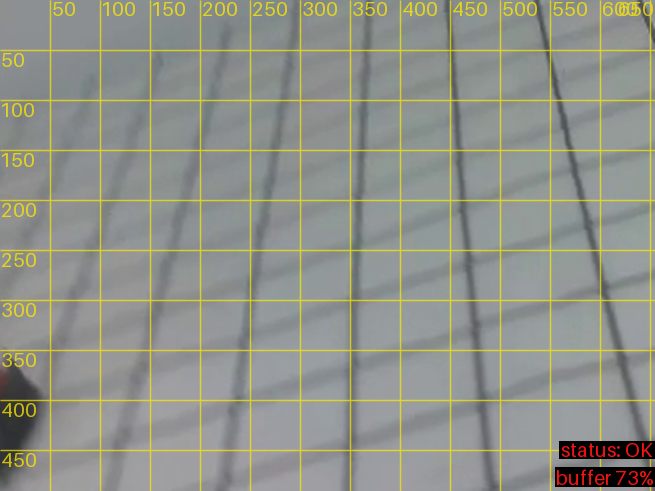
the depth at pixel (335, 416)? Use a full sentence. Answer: The distance between the lens and pixel (335, 416) is 0.437 meters.
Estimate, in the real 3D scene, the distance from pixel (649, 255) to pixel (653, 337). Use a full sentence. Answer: The estimated distance from pixel (653, 337) to pixel (649, 255) is 0.043 meters.
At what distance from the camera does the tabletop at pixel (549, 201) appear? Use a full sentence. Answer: Relative to the camera, the tabletop at pixel (549, 201) sits at a depth of 0.486 meters.
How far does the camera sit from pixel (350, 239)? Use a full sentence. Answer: The depth of pixel (350, 239) is 0.526 meters.
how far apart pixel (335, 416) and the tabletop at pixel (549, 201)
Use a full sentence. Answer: From pixel (335, 416) to the tabletop at pixel (549, 201) it is 0.123 meters.
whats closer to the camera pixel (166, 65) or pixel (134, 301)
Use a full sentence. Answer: In this photo, of pixel (166, 65) and pixel (134, 301), the one closer to the camera is pixel (134, 301).
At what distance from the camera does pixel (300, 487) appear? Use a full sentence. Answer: The estimated depth of pixel (300, 487) from the camera is 0.417 meters.
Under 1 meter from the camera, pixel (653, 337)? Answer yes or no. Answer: yes
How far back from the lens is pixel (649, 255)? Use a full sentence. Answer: The distance from the camera to pixel (649, 255) comes out to 0.434 meters.
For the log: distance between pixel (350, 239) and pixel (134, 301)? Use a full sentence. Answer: Measured point to point, pixel (350, 239) and pixel (134, 301) are 0.104 meters apart.
